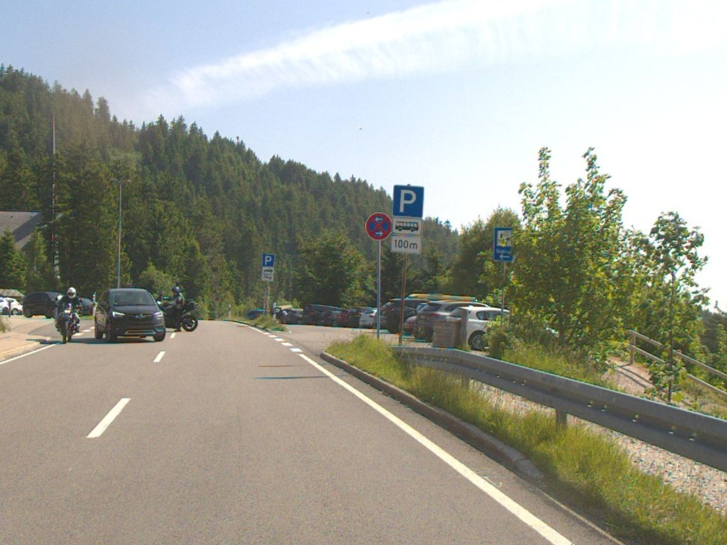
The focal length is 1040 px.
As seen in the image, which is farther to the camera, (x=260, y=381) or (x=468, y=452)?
(x=260, y=381)

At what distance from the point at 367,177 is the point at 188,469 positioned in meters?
14.9

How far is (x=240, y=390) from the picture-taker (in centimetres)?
1625

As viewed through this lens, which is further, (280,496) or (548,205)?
(548,205)

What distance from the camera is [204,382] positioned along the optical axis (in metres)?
17.6

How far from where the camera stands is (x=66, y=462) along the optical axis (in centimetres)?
908

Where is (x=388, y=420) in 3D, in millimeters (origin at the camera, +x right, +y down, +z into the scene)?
(301, 1709, 12648)

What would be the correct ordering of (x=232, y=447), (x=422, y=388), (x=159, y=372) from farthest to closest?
(x=159, y=372) > (x=422, y=388) > (x=232, y=447)

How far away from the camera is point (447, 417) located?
1243 cm

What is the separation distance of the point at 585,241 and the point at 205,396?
34.9 feet

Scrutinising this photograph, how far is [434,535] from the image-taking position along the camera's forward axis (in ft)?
21.9

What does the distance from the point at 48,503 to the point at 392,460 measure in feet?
11.2

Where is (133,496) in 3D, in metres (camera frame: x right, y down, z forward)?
(-1.72, 1.60, 7.66)

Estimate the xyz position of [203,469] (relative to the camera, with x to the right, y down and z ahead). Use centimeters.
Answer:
(-137, 161, 883)

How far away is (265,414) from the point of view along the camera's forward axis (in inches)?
518

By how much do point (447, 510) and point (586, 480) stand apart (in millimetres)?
1492

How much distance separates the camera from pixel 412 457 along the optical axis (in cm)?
980

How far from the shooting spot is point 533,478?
896cm

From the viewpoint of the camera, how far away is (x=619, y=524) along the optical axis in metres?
7.07

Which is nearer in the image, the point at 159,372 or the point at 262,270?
the point at 159,372

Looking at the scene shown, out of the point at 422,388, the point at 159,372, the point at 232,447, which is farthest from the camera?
the point at 159,372

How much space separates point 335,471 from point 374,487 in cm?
76

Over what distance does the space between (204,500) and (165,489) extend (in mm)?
580
